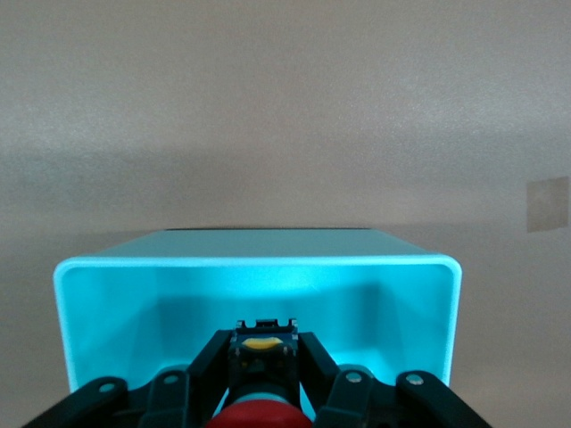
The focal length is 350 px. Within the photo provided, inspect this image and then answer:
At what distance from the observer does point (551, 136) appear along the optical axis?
18.4cm

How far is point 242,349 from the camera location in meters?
0.128

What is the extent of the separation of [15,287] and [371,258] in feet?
0.637

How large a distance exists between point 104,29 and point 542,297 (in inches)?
11.01

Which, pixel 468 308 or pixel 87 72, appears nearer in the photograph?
pixel 87 72

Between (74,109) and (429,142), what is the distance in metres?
0.183

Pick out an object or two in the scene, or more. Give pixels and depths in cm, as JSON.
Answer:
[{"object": "red button", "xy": [260, 413], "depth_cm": 10.1}]

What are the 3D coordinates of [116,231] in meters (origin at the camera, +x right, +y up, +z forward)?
(-0.093, -0.007, 0.186)

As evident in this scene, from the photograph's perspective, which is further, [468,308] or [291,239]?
[468,308]

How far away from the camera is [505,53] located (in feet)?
0.571

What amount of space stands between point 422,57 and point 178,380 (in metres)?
0.180

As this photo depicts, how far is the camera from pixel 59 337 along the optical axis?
0.197 metres

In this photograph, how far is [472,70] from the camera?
175 mm

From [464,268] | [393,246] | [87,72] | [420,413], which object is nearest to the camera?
[420,413]

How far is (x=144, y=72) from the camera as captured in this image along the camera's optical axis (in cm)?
17.0

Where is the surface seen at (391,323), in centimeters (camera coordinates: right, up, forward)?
(5.4, -5.5, 18.0)

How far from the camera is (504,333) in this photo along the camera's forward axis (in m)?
0.209

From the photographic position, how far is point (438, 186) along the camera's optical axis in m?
0.187
